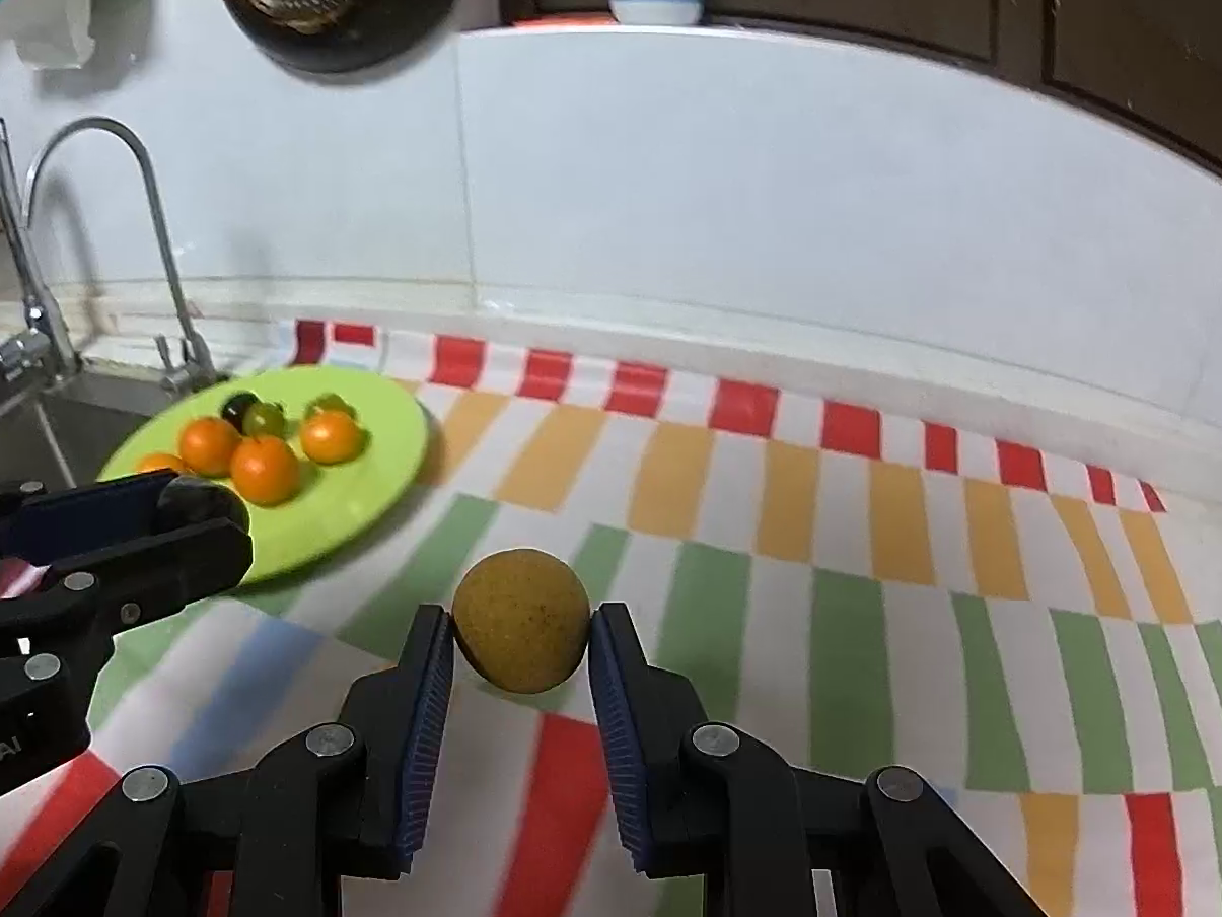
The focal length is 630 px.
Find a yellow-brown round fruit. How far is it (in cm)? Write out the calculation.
Position in the image: (519, 606)
Opposite edges: (460, 637), (588, 605)
Size in the image = √((588 − 460)² + (637 − 605)²) = 132 px
True size ≈ 2.5 cm
Distance = focal length × true size ÷ size in the image = 630 × 2.5 ÷ 132 = 11.9 cm
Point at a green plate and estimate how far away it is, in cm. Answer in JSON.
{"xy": [345, 500], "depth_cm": 33.1}
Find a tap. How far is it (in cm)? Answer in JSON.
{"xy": [41, 345], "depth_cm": 52.6}
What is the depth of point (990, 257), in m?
0.30
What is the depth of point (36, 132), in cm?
50.6
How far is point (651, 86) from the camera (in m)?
0.33
